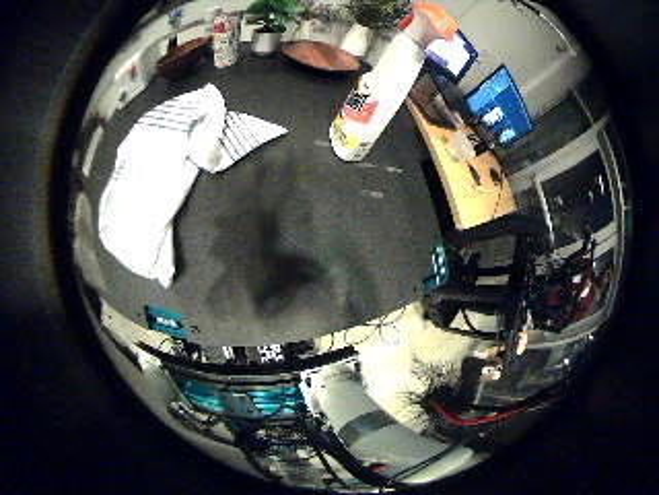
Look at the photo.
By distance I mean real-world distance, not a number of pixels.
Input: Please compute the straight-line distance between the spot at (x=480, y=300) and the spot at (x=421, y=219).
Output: approx. 750 millimetres
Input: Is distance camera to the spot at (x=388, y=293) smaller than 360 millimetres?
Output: yep
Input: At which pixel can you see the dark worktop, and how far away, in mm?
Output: (x=309, y=227), 223 millimetres
